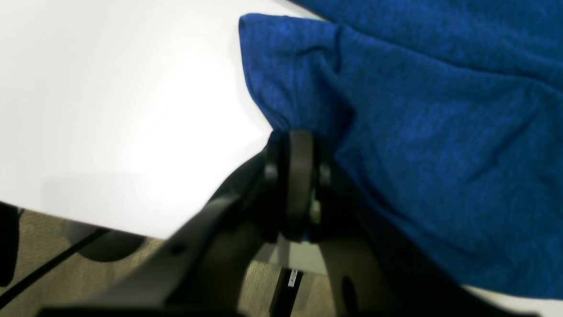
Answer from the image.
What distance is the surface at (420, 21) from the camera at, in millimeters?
141 mm

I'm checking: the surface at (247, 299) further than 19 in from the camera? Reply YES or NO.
YES

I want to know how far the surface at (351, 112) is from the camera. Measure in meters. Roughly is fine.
0.14 m

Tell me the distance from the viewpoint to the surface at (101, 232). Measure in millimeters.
756 mm

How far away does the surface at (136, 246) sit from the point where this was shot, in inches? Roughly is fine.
32 in

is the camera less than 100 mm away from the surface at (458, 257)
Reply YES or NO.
NO

